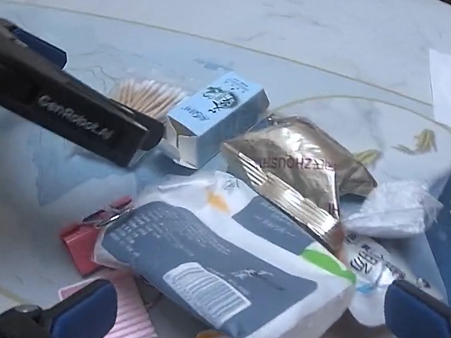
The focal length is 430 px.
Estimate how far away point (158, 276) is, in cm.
17.0
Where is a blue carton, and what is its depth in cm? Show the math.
Location: (219, 115)
Edge pixels: (165, 155), (254, 82)
Size in the image = sqrt((254 - 165)**2 + (155 - 82)**2) = 115 px
Actual size ~ 8.2 cm
Distance = focal length * actual size / size in the image = 430 * 8.2 / 115 = 30.7 cm
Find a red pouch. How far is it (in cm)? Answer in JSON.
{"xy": [83, 246], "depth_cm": 22.1}
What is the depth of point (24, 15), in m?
0.40
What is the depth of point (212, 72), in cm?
36.5
